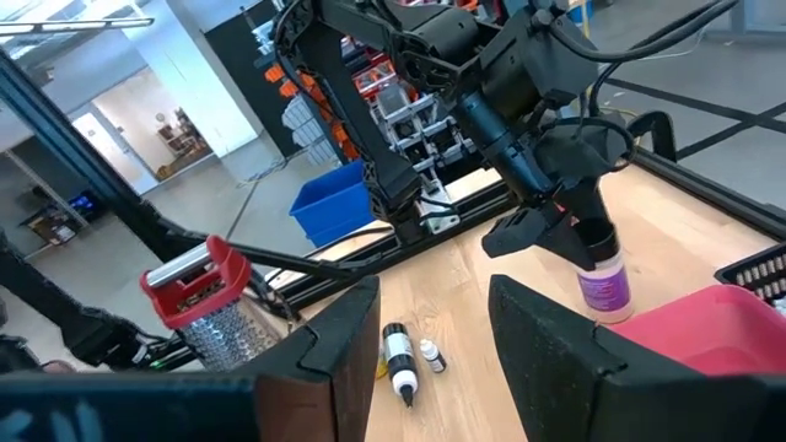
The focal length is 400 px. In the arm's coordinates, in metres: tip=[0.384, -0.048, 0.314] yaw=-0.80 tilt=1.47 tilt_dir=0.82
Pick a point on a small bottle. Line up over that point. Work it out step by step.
Small bottle: at (430, 351)
Where the gripper would land: below the image
Offset right in the image: about -0.096 m
Offset up in the image: about 0.253 m
Image right, in the arm's axes = (cos(yaw), sin(yaw)) = (cos(-0.80), sin(-0.80)) = (0.697, -0.717)
Image up, in the arm's axes = (-sin(yaw), cos(yaw)) = (0.717, 0.697)
Move = offset right * image right + offset up * image up = -0.096 * (0.697, -0.717) + 0.253 * (0.717, 0.697) = (0.114, 0.245) m
New position = tip + move = (0.384, -0.048) + (0.114, 0.245) = (0.498, 0.197) m
Distance to move = sqrt(0.114^2 + 0.245^2) = 0.270 m
Already lined up (within 0.02 m)? 0.270 >= 0.02, so no
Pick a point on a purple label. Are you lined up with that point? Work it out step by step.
Purple label: at (607, 290)
Where the gripper would land: below the image
Offset right in the image: about 0.104 m
Offset up in the image: about 0.235 m
Image right, in the arm's axes = (cos(yaw), sin(yaw)) = (cos(-0.80), sin(-0.80)) = (0.697, -0.717)
Image up, in the arm's axes = (-sin(yaw), cos(yaw)) = (0.717, 0.697)
Move = offset right * image right + offset up * image up = 0.104 * (0.697, -0.717) + 0.235 * (0.717, 0.697) = (0.241, 0.089) m
New position = tip + move = (0.384, -0.048) + (0.241, 0.089) = (0.625, 0.041) m
Distance to move = sqrt(0.241^2 + 0.089^2) = 0.257 m
Lined up (within 0.02 m)? 0.257 >= 0.02, so no
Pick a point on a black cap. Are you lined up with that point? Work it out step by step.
Black cap: at (408, 393)
Where the gripper would land: below the image
Offset right in the image: about -0.133 m
Offset up in the image: about 0.222 m
Image right, in the arm's axes = (cos(yaw), sin(yaw)) = (cos(-0.80), sin(-0.80)) = (0.697, -0.717)
Image up, in the arm's axes = (-sin(yaw), cos(yaw)) = (0.717, 0.697)
Move = offset right * image right + offset up * image up = -0.133 * (0.697, -0.717) + 0.222 * (0.717, 0.697) = (0.066, 0.250) m
New position = tip + move = (0.384, -0.048) + (0.066, 0.250) = (0.450, 0.202) m
Distance to move = sqrt(0.066^2 + 0.250^2) = 0.259 m
Lined up (within 0.02 m)? 0.259 >= 0.02, so no
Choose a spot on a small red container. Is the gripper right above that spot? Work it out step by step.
Small red container: at (716, 330)
Where the gripper would land: below the image
Offset right in the image: about 0.166 m
Offset up in the image: about 0.179 m
Image right, in the arm's axes = (cos(yaw), sin(yaw)) = (cos(-0.80), sin(-0.80)) = (0.697, -0.717)
Image up, in the arm's axes = (-sin(yaw), cos(yaw)) = (0.717, 0.697)
Move = offset right * image right + offset up * image up = 0.166 * (0.697, -0.717) + 0.179 * (0.717, 0.697) = (0.244, 0.006) m
New position = tip + move = (0.384, -0.048) + (0.244, 0.006) = (0.628, -0.042) m
Distance to move = sqrt(0.244^2 + 0.006^2) = 0.244 m
Lined up (within 0.02 m)? 0.244 >= 0.02, so no
